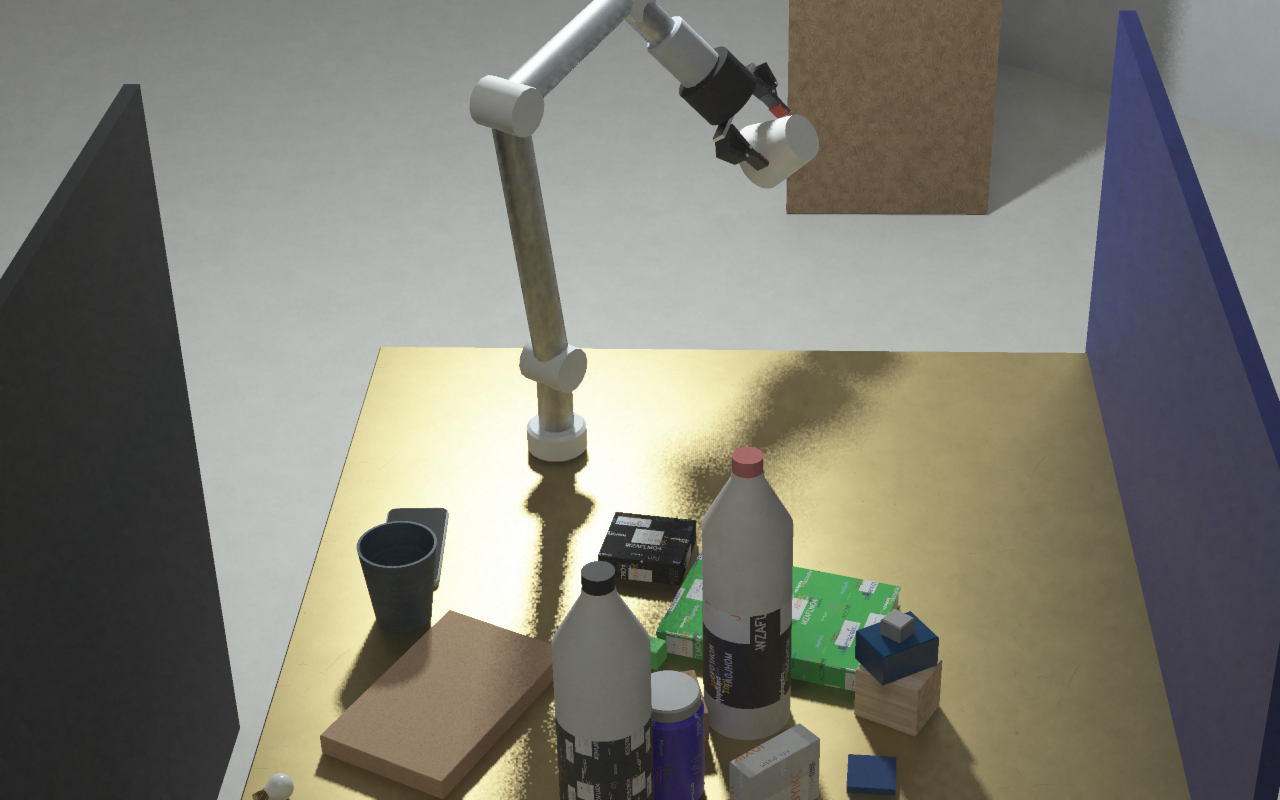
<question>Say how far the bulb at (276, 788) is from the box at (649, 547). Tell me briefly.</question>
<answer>Roughly 1.7 ft.</answer>
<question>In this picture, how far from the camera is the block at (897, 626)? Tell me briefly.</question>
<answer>I'd say 7.0 ft.</answer>
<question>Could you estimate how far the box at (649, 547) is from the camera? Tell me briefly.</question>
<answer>Approximately 7.9 ft.</answer>
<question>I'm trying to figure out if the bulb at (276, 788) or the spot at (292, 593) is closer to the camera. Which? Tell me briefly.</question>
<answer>Closer: the bulb at (276, 788)</answer>
